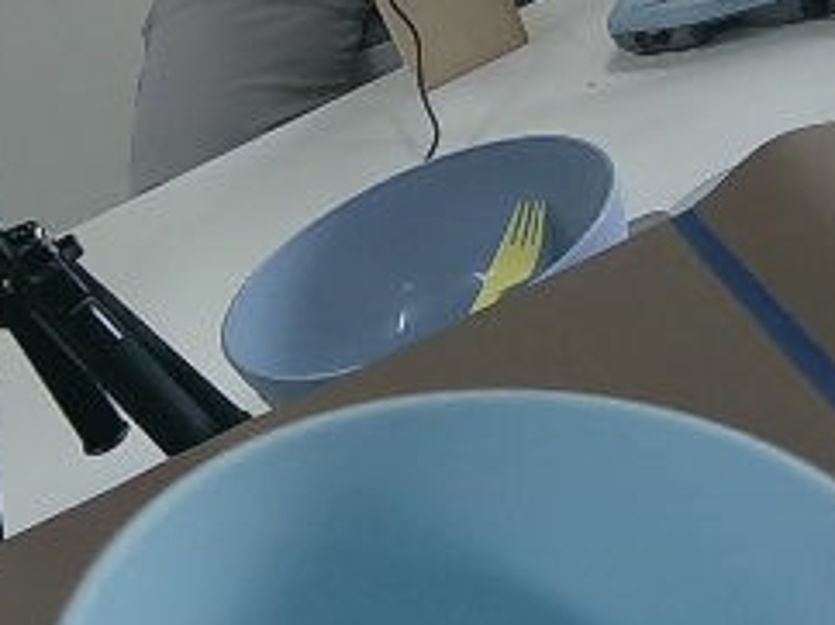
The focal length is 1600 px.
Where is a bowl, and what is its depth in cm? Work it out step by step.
Pixel: (377, 271)
Endpoints: (223, 348), (607, 159)
Span in the image = √((607 − 223)² + (348 − 159)²) = 428 px
Real span ≈ 19.5 cm
Distance = focal length × real span / span in the image = 1600 × 19.5 / 428 = 72.9 cm
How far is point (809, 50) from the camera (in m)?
0.974
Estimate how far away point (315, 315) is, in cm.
77.9
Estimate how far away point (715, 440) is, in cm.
19.8
